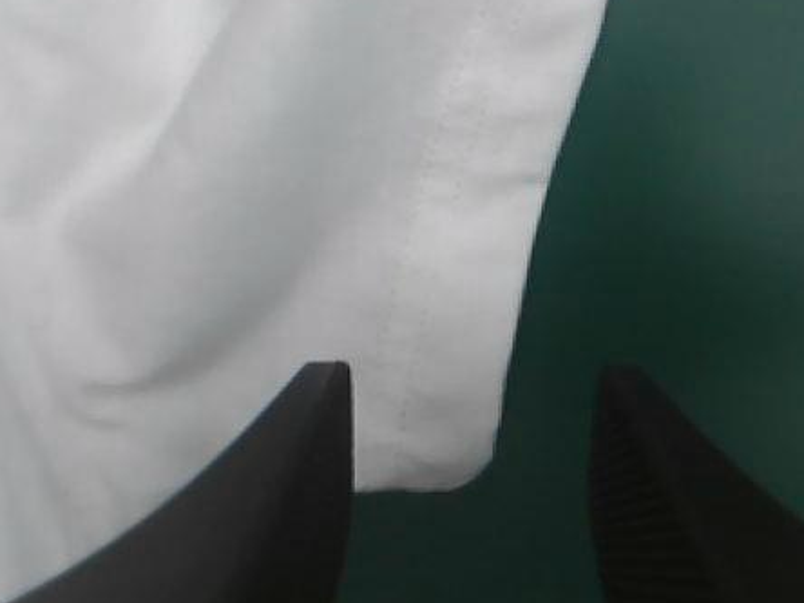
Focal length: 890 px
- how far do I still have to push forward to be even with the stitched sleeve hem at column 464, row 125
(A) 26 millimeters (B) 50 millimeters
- (B)
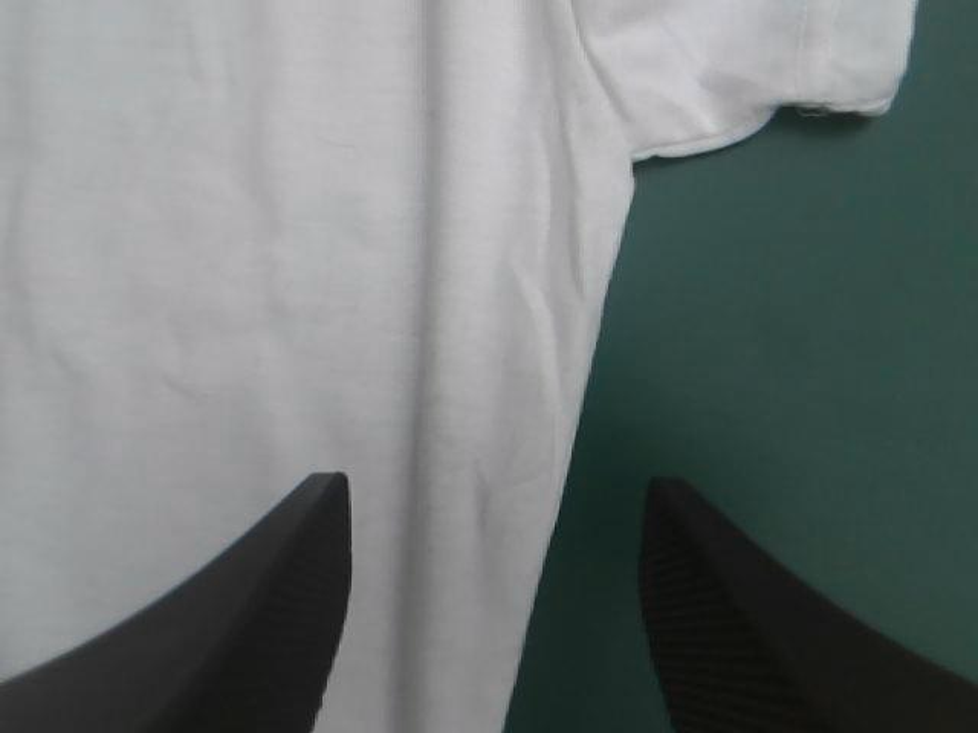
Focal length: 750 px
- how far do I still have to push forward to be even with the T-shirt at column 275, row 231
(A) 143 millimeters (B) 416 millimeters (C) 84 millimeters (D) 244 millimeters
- (C)
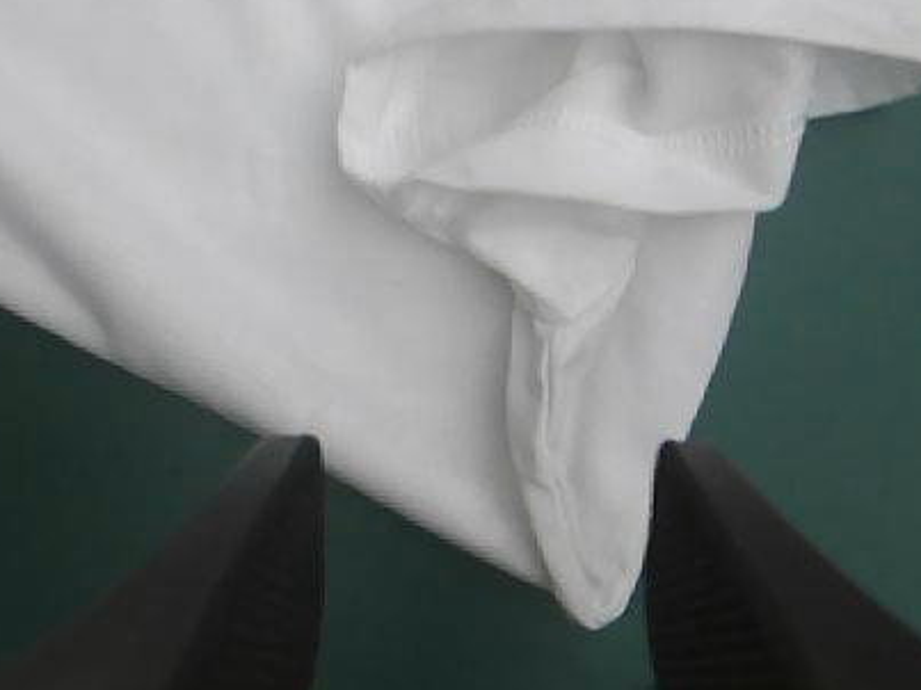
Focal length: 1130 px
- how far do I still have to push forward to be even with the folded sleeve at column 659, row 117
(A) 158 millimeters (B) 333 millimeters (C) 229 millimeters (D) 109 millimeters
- (A)
